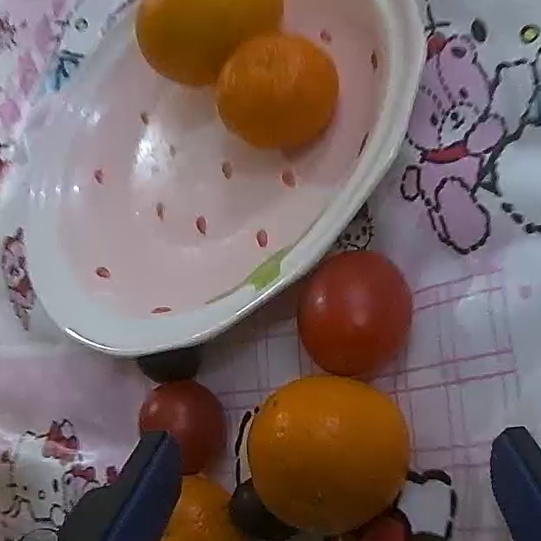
Rotate this image 180 degrees: would the tomato at pixel (355, 314) then appear lower than the small orange fruit at pixel (280, 84)? -> no
Would the tomato at pixel (355, 314) be left of centre in a horizontally flipped copy of this image? -> yes
